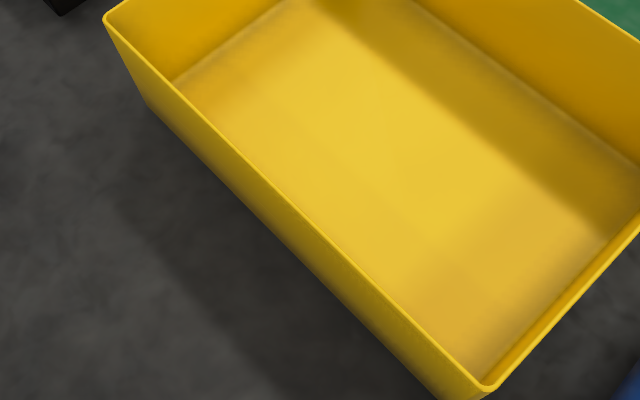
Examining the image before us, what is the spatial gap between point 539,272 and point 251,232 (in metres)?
0.282

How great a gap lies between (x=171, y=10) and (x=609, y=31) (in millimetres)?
413

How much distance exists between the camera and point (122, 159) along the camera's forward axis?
25.78 inches

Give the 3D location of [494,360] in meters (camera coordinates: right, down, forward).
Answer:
(0.157, 0.144, 0.548)

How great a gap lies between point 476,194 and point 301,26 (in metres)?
0.285

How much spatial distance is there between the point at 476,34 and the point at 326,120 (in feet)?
0.636

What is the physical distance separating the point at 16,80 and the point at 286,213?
41.0cm

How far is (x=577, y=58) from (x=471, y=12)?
0.129 metres

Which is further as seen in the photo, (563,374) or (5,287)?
(5,287)

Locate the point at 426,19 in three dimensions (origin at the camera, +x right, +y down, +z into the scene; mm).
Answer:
(124, -211, 713)

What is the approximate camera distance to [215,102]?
0.676 m

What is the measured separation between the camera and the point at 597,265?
47.6 centimetres

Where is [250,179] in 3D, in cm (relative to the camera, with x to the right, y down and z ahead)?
(-5.9, -1.7, 51.9)

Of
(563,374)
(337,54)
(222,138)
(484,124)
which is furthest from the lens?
(337,54)

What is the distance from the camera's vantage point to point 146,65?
53.3 cm

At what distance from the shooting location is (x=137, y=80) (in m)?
0.617

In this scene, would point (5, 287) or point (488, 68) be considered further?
point (488, 68)

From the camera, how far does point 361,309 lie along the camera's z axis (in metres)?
0.527

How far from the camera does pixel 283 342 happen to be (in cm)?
56.7

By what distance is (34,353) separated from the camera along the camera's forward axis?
0.571 meters

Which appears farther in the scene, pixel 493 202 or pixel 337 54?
pixel 337 54

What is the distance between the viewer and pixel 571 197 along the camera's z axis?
612 millimetres

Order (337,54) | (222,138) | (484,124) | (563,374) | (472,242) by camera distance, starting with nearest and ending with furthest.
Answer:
1. (222,138)
2. (563,374)
3. (472,242)
4. (484,124)
5. (337,54)
